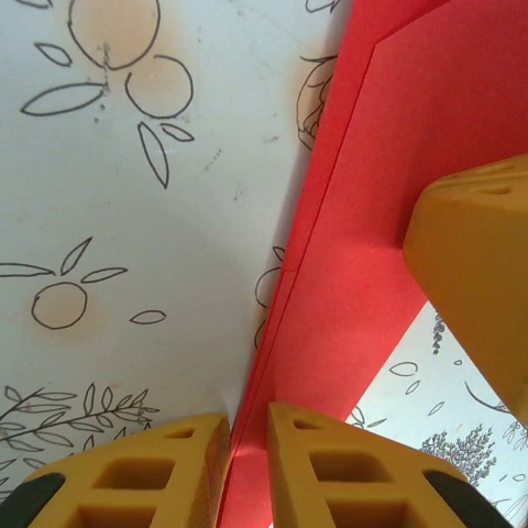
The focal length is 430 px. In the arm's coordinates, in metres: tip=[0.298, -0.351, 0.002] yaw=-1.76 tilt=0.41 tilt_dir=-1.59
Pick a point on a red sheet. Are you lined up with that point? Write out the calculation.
Red sheet: at (448, 87)
Going straight down, the gripper lands at: (240, 425)
Offset right in the image ≈ 0.040 m
Offset up in the image ≈ 0.067 m
Image right, in the arm's axes = (cos(yaw), sin(yaw)) = (cos(-1.76), sin(-1.76)) = (-0.188, -0.982)
Image up, in the arm's axes = (-sin(yaw), cos(yaw)) = (0.982, -0.188)
Move = offset right × image right + offset up × image up = 0.040 × (-0.188, -0.982) + 0.067 × (0.982, -0.188) = (0.058, -0.052) m
New position = tip + move = (0.298, -0.351) + (0.058, -0.052) = (0.356, -0.403) m
Length of the move = √(0.058² + (-0.052)²) = 0.078 m
Lined up (within 0.02 m)? 0.078 ≥ 0.02, so no
